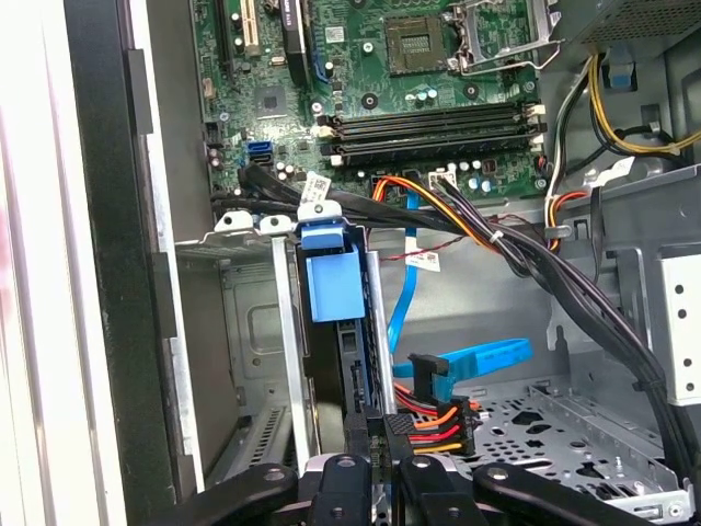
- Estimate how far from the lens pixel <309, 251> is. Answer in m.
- Approx. 0.175 meters
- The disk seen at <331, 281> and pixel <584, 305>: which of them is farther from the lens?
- Pixel <584, 305>
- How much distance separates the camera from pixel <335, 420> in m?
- Approx. 0.178 meters
